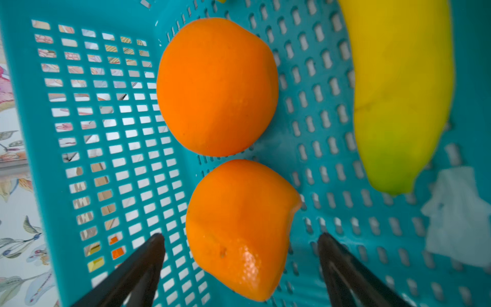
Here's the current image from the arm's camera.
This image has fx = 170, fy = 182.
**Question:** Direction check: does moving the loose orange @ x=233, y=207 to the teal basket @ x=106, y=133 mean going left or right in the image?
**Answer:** left

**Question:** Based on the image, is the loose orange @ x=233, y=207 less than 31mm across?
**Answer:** no

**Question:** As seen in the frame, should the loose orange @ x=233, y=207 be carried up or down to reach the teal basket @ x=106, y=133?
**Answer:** up

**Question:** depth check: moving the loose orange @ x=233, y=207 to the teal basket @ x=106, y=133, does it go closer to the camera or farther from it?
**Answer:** farther

